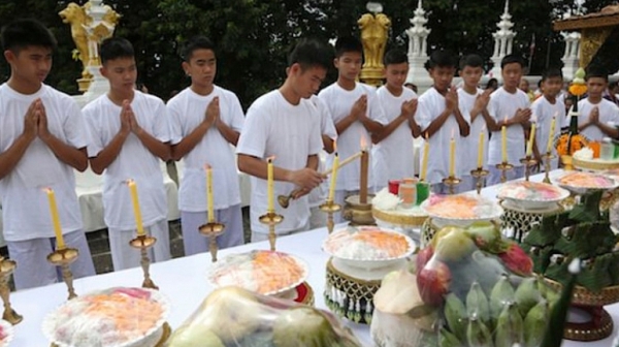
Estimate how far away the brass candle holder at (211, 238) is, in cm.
141.3
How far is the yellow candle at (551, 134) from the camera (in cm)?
254.1
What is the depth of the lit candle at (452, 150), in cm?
193.0
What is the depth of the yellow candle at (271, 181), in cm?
153.4
